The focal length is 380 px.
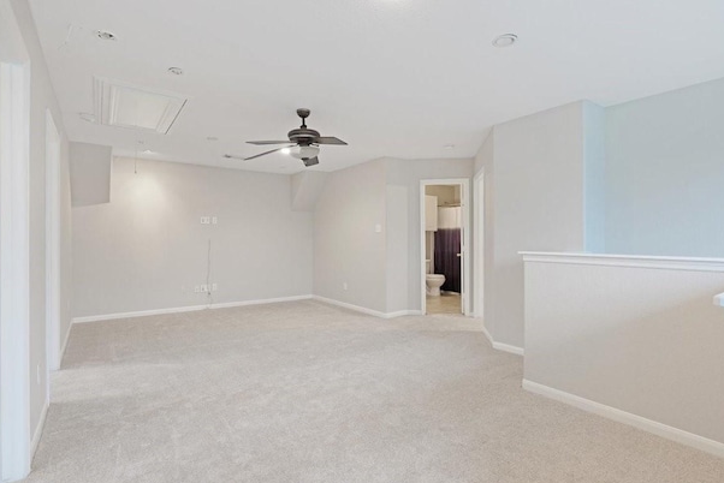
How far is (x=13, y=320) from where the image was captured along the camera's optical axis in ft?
6.45

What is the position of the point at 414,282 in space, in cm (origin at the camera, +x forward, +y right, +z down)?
(616, 83, 66)

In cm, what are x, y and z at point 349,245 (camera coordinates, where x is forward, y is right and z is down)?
(680, -23, 7)

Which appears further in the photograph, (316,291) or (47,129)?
(316,291)

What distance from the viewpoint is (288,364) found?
375cm

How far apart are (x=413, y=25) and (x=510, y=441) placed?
2.60 m

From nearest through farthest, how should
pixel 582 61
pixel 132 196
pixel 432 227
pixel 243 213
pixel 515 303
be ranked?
pixel 582 61
pixel 515 303
pixel 132 196
pixel 243 213
pixel 432 227

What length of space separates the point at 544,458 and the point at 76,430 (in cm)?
290

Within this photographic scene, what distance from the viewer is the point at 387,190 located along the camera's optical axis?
19.6ft

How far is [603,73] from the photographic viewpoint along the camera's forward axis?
9.83ft

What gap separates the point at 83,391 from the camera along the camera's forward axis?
3.09 meters

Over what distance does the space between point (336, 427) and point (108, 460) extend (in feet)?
4.31

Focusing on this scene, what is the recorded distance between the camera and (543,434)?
2.47 metres

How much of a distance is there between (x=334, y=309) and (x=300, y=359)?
2729mm

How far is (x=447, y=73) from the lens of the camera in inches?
117

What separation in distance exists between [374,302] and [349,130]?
2.85 metres

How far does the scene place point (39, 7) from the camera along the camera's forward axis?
2.11m

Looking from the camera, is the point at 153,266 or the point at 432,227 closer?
the point at 153,266

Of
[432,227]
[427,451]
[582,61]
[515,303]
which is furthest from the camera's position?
[432,227]

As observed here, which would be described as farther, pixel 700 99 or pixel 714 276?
pixel 700 99

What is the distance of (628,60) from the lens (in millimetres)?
2791

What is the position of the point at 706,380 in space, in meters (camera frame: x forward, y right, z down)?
(2.35, 2.07, 0.83)

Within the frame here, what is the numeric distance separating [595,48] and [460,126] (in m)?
1.82
